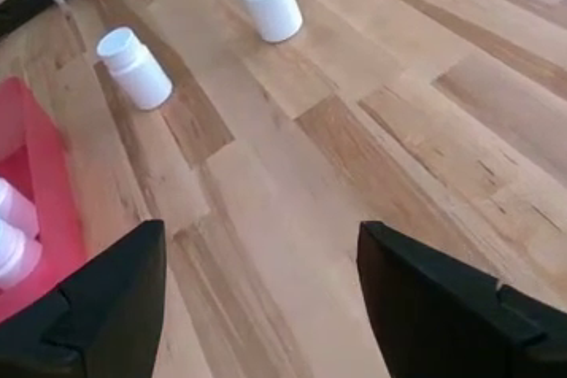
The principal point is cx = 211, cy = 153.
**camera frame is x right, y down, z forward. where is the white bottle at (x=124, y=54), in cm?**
[-7.8, -8.2, 43.9]

